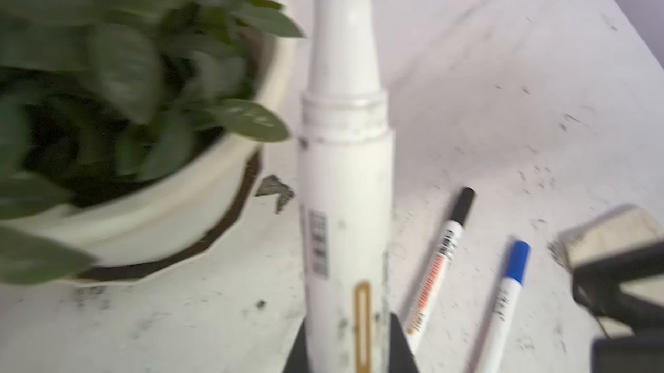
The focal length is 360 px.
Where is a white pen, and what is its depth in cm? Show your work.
Position in the image: (343, 151)
Edge pixels: (300, 187), (393, 187)
Apparent size = 393 - 300 = 93 px
Physical size: about 1.3 cm
Depth = focal length * physical size / apparent size = 360 * 1.3 / 93 = 5.0 cm
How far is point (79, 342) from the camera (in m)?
0.198
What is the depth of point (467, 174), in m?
0.326
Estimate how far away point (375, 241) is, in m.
0.050
